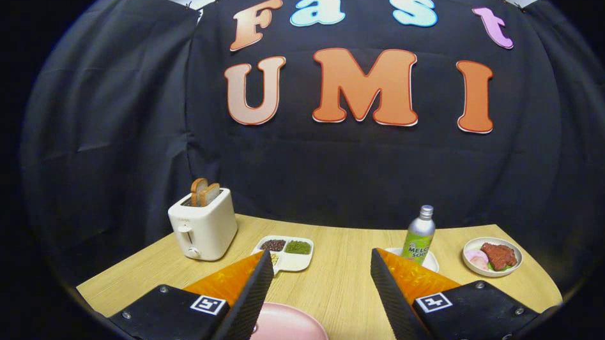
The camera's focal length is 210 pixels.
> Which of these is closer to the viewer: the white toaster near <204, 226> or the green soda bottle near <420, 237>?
The green soda bottle, by the look of it.
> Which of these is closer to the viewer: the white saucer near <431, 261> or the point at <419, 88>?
The white saucer near <431, 261>, by the look of it.
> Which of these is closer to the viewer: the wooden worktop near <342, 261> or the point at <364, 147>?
The wooden worktop near <342, 261>, by the look of it.
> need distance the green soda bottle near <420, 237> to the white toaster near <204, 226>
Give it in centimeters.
That's roughly 48.2 cm.
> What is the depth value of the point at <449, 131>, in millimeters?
Around 562 mm.
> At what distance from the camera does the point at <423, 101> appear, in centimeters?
57.0 cm, roughly.
